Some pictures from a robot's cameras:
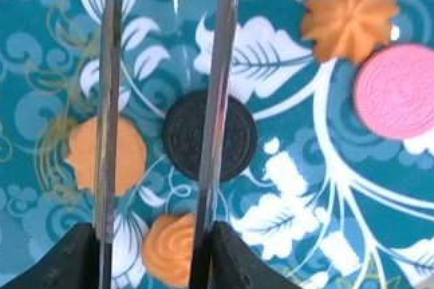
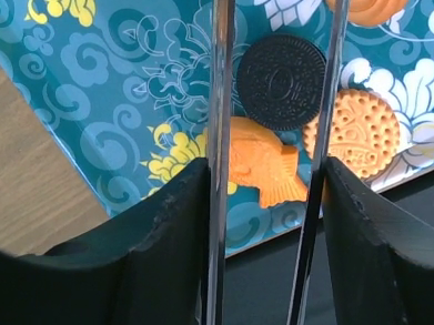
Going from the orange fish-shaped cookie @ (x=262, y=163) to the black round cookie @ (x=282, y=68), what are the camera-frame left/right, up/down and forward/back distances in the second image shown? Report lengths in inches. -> 0.4in right, 1.8in up, 0.7in back
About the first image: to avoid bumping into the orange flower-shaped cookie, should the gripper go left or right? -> left
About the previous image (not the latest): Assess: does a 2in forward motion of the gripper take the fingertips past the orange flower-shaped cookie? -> no
